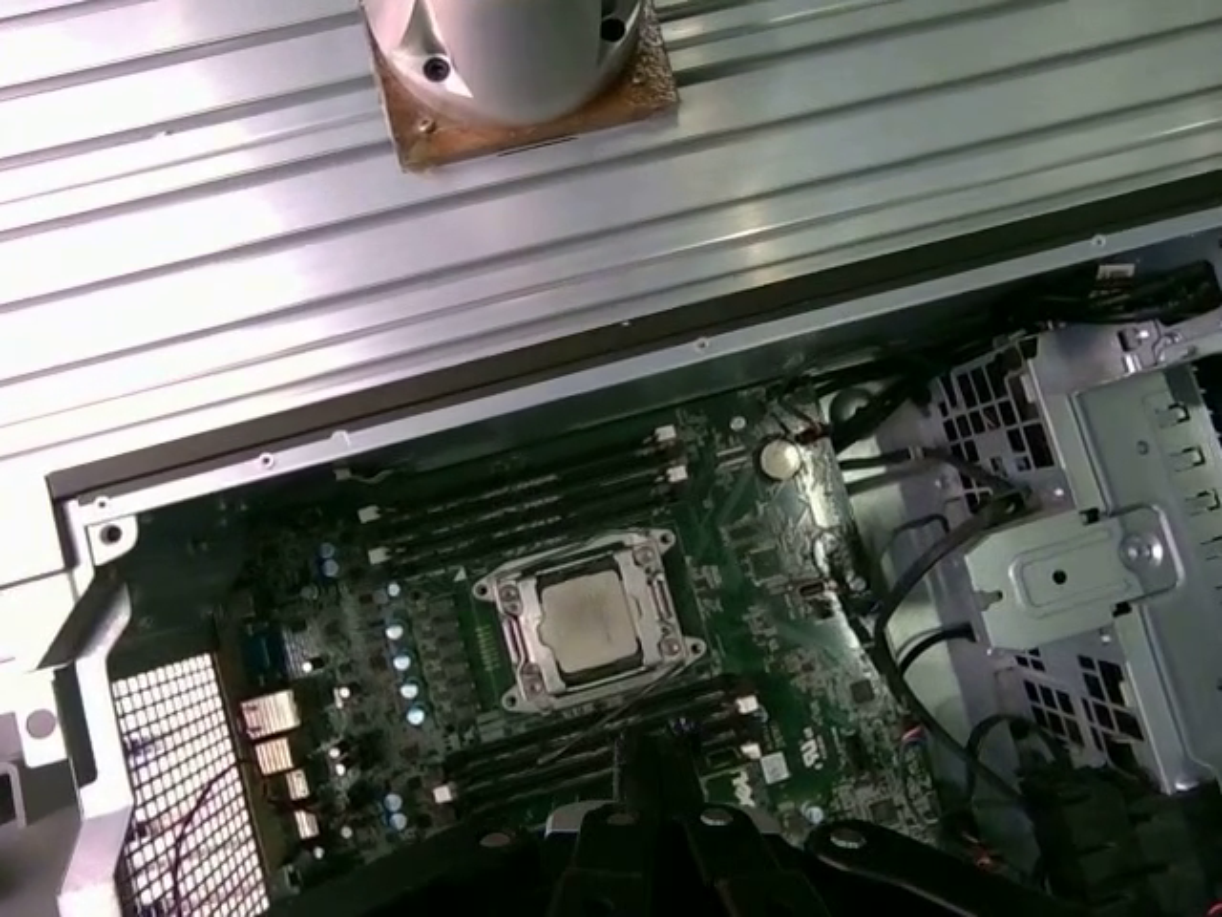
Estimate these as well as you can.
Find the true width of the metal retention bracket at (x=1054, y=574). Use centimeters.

About 5.0 cm across.

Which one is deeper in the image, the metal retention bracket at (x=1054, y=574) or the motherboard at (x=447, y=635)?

The motherboard.

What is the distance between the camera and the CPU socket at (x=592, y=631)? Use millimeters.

Close to 369 mm.

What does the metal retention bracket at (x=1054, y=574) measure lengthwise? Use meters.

Around 0.084 m, longest side.

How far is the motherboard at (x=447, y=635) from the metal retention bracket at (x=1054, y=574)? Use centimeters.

approx 27.1 cm

